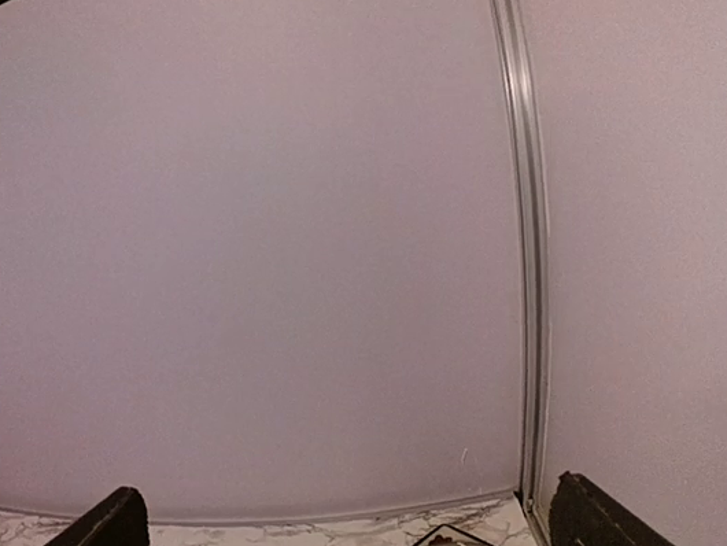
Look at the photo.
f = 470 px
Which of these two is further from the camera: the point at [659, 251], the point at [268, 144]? the point at [268, 144]
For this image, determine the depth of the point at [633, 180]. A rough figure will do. 375 millimeters
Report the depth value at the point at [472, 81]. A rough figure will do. 595 millimeters
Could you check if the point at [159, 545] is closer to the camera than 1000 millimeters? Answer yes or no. yes
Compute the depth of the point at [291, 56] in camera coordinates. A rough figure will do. 581 millimeters
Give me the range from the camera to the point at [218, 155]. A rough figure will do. 607 millimeters
